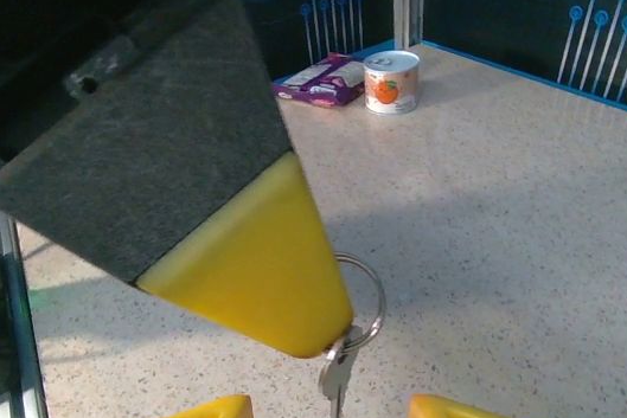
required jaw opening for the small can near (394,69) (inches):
2.7
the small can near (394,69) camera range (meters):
0.605
